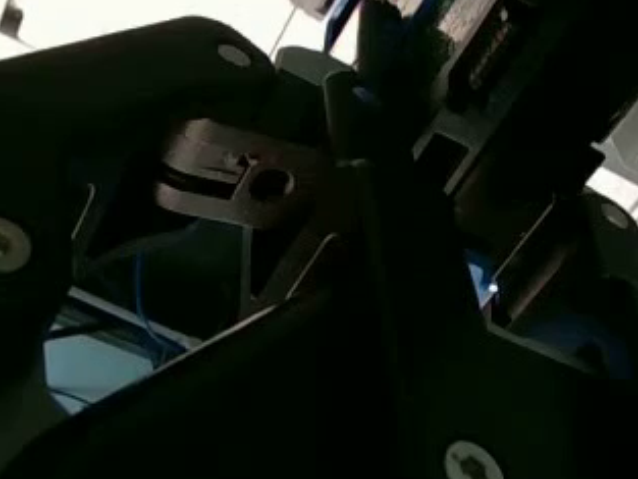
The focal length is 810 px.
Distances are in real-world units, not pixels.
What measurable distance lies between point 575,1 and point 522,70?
0.013m

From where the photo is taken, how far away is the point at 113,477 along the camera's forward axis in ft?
0.210

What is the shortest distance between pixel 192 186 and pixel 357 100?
2.8 cm

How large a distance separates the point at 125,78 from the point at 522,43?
0.056 meters

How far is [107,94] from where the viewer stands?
97mm

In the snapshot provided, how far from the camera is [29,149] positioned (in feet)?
0.282

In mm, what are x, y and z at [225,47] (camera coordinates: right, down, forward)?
(-14, -28, 116)

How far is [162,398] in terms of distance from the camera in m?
0.071

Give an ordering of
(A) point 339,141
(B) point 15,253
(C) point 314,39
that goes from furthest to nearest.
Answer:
(C) point 314,39
(A) point 339,141
(B) point 15,253

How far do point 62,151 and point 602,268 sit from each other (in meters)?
0.070

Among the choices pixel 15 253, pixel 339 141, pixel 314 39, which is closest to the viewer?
pixel 15 253

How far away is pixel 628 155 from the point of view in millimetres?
312

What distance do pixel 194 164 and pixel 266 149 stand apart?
0.010 metres

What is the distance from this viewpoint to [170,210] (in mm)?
116

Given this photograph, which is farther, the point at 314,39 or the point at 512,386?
the point at 314,39

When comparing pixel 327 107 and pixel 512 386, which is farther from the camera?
pixel 327 107

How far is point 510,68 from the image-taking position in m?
0.116

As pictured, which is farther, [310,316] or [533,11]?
[533,11]

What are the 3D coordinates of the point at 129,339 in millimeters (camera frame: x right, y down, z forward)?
(-297, 154, 1324)

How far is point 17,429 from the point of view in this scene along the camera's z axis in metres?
0.074

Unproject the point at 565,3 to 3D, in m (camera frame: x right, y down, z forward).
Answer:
(0.034, -0.033, 0.108)

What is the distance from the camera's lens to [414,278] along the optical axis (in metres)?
0.087

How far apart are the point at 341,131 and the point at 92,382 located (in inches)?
55.65
